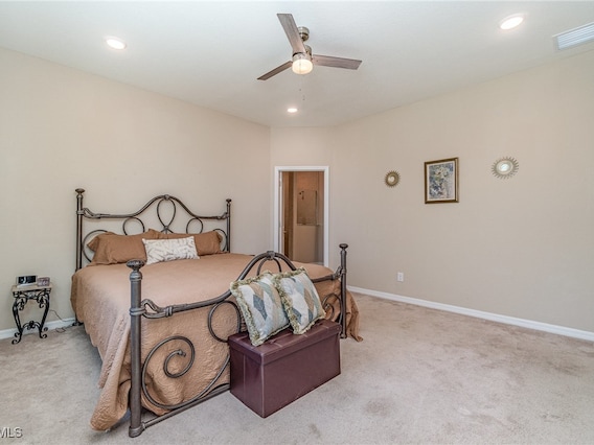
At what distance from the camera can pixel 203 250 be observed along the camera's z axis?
3.88 m

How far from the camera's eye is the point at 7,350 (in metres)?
2.54

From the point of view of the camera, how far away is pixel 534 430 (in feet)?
5.75

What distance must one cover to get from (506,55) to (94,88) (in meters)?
4.20

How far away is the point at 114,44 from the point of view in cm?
275

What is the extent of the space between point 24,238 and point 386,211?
426 cm

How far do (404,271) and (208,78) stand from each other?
3.47 m

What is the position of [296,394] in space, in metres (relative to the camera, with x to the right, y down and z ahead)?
(-0.01, 1.08, 1.96)

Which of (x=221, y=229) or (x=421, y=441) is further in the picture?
(x=221, y=229)

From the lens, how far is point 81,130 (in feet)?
10.6

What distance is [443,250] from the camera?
158 inches

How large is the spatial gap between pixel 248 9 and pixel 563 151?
3217 mm

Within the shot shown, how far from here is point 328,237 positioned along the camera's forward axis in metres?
5.30

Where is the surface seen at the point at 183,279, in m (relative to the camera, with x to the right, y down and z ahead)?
(-0.86, 0.43, 2.33)

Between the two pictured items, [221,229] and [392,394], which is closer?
[392,394]

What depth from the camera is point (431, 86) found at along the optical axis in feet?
12.2

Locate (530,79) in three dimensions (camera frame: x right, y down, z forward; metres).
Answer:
(2.42, -1.48, 3.35)

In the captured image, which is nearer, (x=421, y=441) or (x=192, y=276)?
(x=421, y=441)

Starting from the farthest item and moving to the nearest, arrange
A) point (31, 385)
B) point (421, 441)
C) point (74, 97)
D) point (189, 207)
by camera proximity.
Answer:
point (189, 207) > point (74, 97) > point (31, 385) > point (421, 441)

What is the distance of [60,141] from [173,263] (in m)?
1.69

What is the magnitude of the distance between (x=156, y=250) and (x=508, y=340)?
11.8 feet

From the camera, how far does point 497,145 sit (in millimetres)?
3580

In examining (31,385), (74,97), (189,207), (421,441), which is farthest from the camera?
(189,207)
